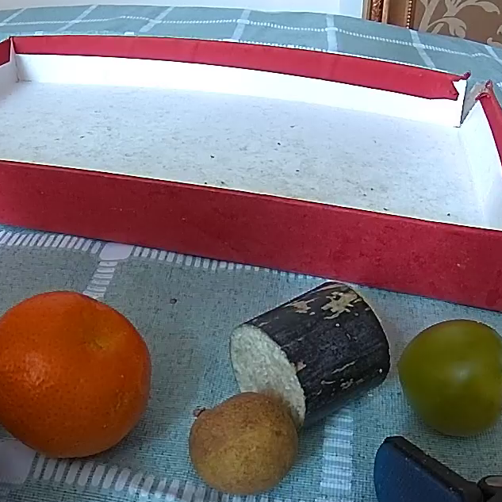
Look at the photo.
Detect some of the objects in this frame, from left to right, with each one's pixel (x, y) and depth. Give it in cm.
brown longan fruit: [247, 443], 13.5 cm
black yam piece: [325, 346], 14.8 cm

